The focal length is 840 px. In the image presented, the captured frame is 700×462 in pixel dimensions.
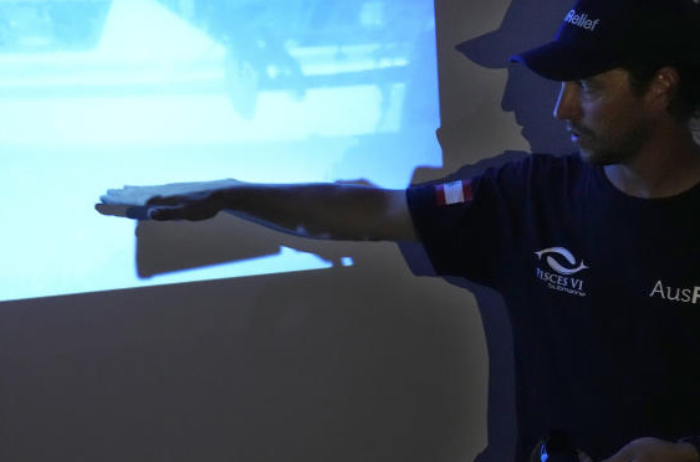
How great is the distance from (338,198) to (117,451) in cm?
63

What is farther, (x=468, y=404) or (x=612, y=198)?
(x=468, y=404)

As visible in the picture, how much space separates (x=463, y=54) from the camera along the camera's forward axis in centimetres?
169

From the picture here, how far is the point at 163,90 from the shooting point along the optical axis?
1537 mm

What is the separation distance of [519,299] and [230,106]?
0.64 m

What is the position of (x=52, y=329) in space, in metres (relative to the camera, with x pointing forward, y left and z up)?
(1.49, 0.54, -0.18)

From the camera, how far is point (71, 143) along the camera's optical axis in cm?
149

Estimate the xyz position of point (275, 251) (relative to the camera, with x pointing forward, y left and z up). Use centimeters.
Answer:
(162, 15, -4)

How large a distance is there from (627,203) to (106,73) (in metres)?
0.92

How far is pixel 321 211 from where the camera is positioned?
4.70 feet

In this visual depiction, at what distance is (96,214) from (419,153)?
635 millimetres

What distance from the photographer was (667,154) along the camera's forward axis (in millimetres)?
1298

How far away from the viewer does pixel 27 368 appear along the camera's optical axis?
1.48 meters

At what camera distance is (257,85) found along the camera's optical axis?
158 cm

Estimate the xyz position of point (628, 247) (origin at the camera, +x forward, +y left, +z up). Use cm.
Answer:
(129, -42, -3)

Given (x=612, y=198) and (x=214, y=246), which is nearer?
(x=612, y=198)

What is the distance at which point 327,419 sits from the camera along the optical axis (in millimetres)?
1660

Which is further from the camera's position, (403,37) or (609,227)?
(403,37)

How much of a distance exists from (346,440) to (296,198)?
1.77 feet

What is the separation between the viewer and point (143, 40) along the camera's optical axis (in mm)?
1522

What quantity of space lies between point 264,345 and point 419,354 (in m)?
0.32
